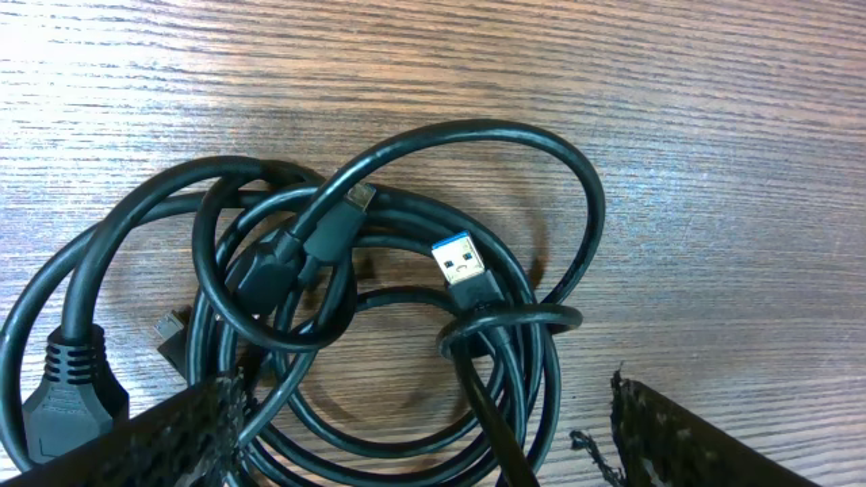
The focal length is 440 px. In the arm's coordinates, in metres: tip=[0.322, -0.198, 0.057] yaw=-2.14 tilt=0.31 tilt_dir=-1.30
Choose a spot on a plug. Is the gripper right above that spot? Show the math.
Plug: pixel (76, 405)
Spot straight below the gripper: (394, 301)
Offset right in the image ≈ -0.080 m
Offset up in the image ≈ -0.006 m
Image right, in the arm's axes = (cos(yaw), sin(yaw)) = (cos(-2.14), sin(-2.14)) = (-0.539, -0.842)
Image up, in the arm's axes = (-sin(yaw), cos(yaw)) = (0.842, -0.539)
Move = offset right · image right + offset up · image up = -0.080 · (-0.539, -0.842) + (-0.006) · (0.842, -0.539) = (0.038, 0.071) m
Goal = tip + move = (0.322, -0.198) + (0.038, 0.071) = (0.360, -0.127) m
Length of the move = √(0.038² + 0.071²) = 0.081 m
Lined up (within 0.02 m)? 0.081 ≥ 0.02, so no
